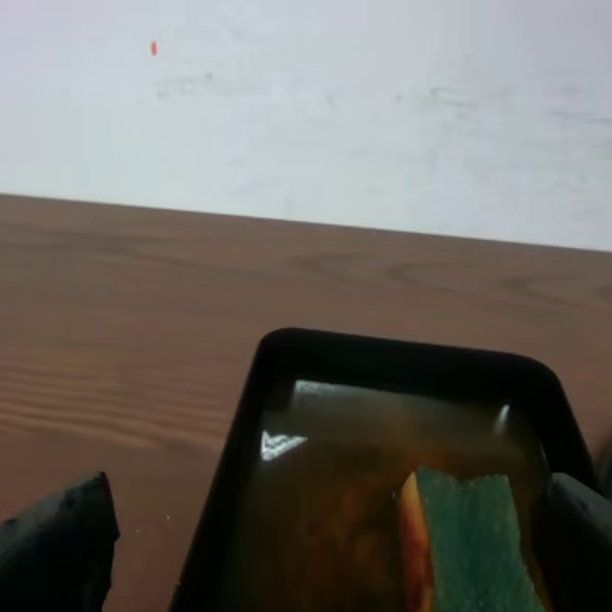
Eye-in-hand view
Does the rectangular tray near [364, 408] lie closer than 0.2 m to the tips of the claw?
1) No 2) Yes
1
